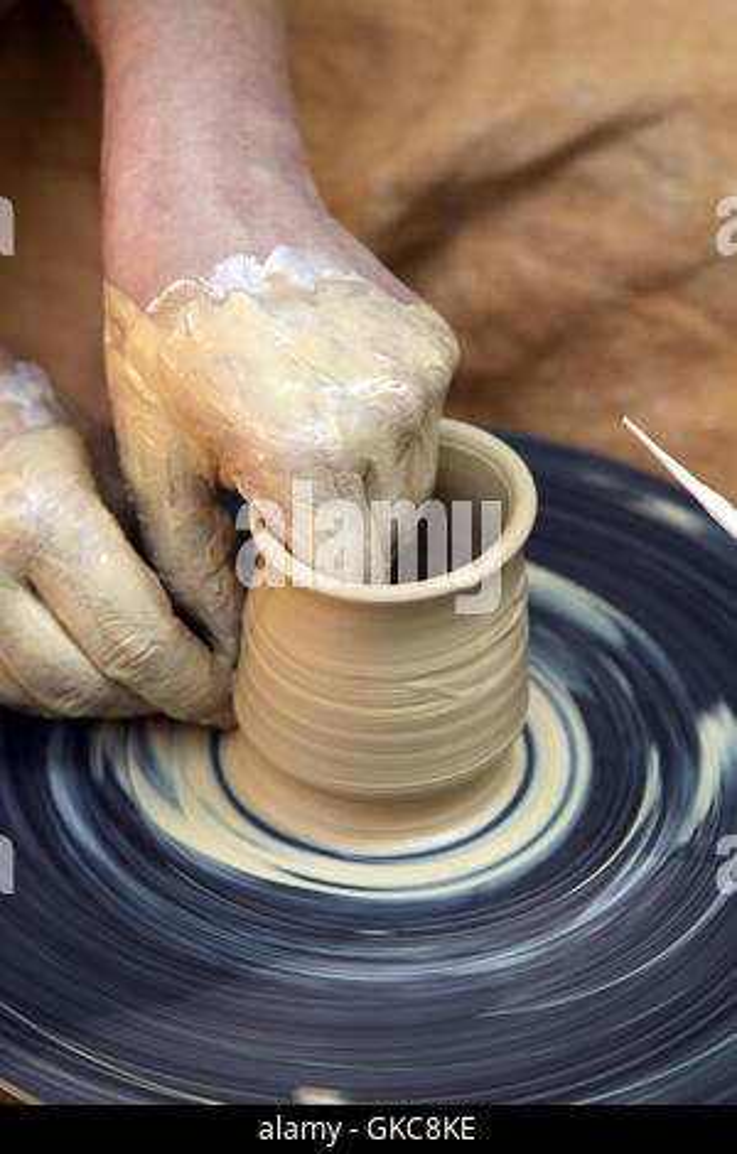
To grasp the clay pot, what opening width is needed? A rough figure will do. 93 millimeters.
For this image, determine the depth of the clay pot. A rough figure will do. 688 millimeters.
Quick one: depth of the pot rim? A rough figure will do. 672 millimeters.
